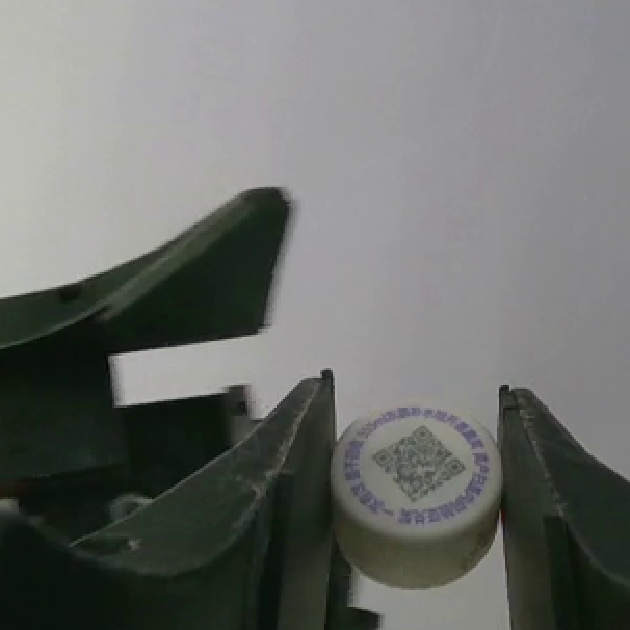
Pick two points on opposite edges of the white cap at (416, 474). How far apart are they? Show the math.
Real size ≈ 3.0 cm
Edges: (416, 406), (416, 587)
Size in the image = 587 - 406 = 181 px
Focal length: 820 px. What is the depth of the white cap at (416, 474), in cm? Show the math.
Distance from the camera = focal length × real size / size in the image = 820 × 3.0 / 181 = 13.6 cm
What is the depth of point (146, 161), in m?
0.747
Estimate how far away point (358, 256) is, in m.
0.783
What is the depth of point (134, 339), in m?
0.266
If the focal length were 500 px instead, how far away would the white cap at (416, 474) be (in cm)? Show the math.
Distance from the camera = focal length × real size / size in the image = 500 × 3.0 / 181 = 8.3 cm
